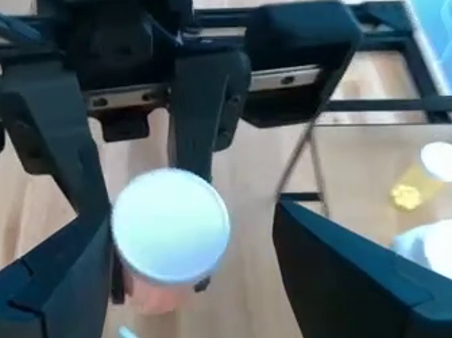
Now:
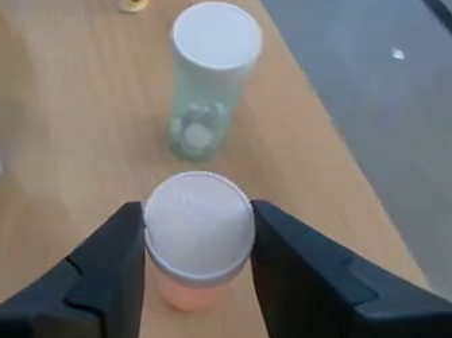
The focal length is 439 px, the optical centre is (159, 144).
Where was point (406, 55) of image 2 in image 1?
out of view
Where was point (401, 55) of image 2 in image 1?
out of view
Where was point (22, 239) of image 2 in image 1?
out of view
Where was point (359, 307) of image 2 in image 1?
on the gripper
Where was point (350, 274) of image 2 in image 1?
on the gripper
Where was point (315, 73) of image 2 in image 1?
out of view
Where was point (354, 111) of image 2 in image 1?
out of view
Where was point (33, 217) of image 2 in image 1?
out of view
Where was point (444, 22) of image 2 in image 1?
out of view
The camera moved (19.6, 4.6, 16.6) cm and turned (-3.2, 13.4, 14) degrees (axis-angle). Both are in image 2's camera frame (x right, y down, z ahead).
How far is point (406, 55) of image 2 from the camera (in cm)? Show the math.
In image 1: out of view, so can't triangulate
Depth by eye ≈ 154.4 cm
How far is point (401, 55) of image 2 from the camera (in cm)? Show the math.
In image 1: out of view, so can't triangulate
Depth by eye ≈ 154.3 cm
